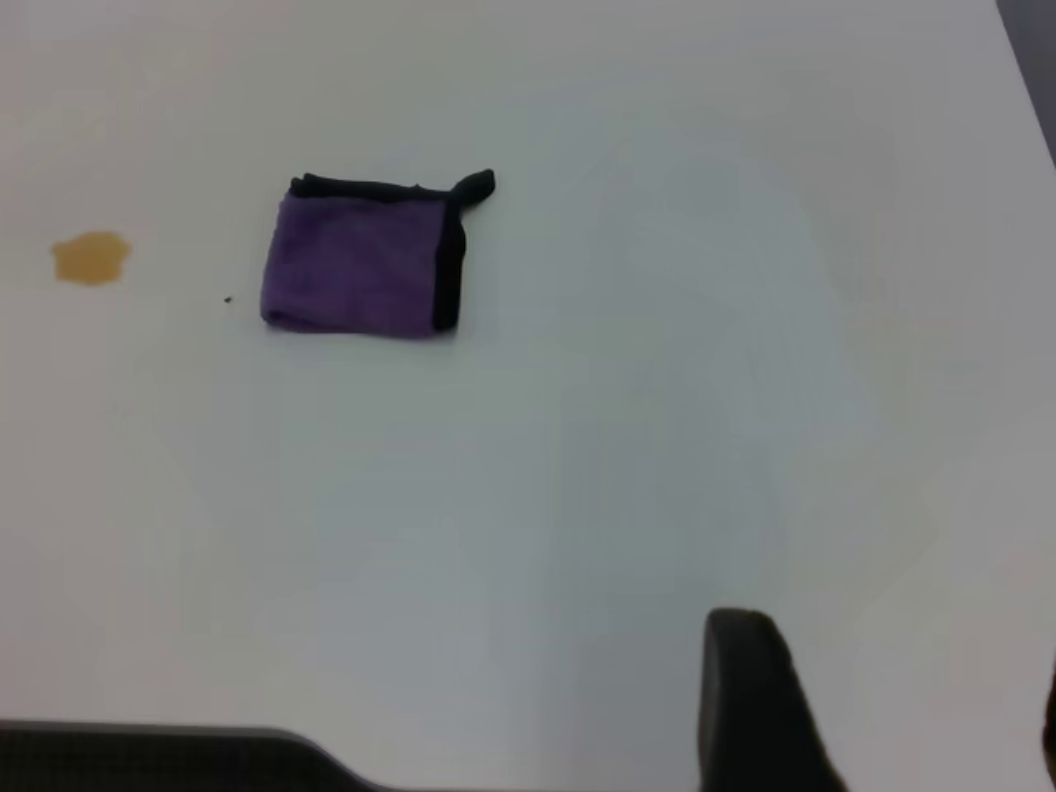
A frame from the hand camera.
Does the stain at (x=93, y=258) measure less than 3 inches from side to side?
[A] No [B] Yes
[B] Yes

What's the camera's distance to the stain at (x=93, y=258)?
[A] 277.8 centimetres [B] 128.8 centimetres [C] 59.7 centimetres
[C] 59.7 centimetres

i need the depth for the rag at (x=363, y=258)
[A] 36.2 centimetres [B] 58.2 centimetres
[B] 58.2 centimetres

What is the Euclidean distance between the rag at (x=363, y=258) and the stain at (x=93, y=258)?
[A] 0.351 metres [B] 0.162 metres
[B] 0.162 metres

